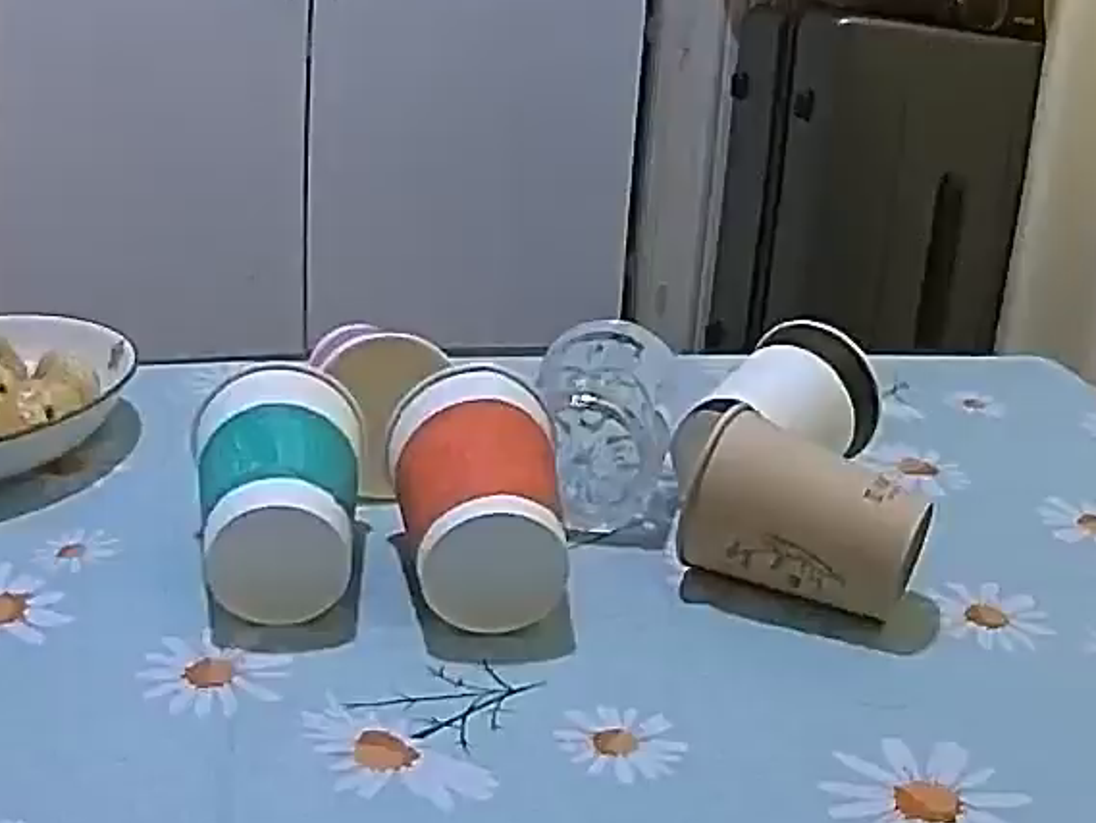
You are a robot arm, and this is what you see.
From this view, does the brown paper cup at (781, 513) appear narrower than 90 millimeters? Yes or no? Yes.
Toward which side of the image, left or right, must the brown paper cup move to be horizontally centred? Left.
